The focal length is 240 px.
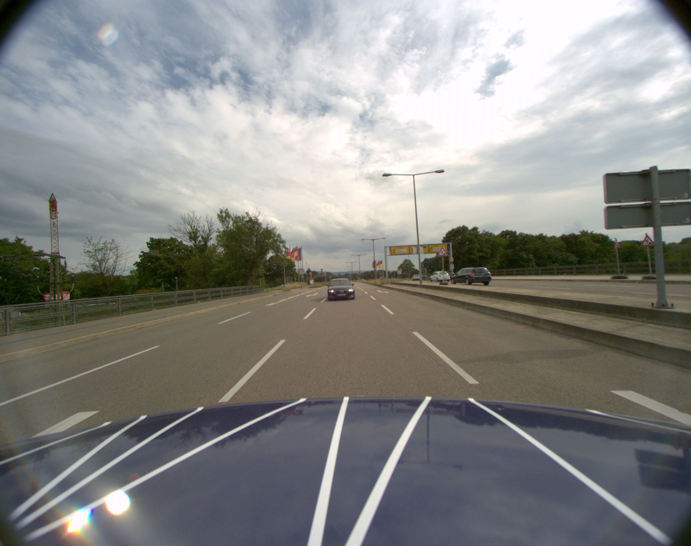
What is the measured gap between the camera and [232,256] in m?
29.3

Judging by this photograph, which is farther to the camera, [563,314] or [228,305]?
[228,305]

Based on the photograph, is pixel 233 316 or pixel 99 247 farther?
pixel 99 247

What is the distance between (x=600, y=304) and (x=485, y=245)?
2110 inches

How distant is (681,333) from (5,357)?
1501 cm

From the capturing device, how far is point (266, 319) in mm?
10342

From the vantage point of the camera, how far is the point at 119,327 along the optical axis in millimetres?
9711

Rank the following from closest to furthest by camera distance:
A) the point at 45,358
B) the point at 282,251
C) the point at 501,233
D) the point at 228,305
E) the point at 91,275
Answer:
1. the point at 45,358
2. the point at 228,305
3. the point at 282,251
4. the point at 91,275
5. the point at 501,233

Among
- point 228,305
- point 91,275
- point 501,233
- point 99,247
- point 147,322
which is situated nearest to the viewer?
point 147,322

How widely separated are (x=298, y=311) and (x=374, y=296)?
759cm

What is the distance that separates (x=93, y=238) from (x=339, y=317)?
203ft

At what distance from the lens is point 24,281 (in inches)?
1670

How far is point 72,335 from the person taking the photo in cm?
847

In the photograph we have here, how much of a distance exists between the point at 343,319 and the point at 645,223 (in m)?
8.08

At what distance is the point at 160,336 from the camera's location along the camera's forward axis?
835cm

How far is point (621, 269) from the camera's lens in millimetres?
20715

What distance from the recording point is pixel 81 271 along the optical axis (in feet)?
147

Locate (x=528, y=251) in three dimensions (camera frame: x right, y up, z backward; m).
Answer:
(44.37, 6.06, -59.37)

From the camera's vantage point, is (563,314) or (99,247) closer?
(563,314)

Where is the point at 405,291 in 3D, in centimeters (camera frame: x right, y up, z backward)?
(502, -132, -2080)

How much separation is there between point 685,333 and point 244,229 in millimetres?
29192

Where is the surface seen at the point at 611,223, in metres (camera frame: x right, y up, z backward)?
(5.70, 1.11, -5.22)

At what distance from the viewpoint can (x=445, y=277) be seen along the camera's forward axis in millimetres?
32458
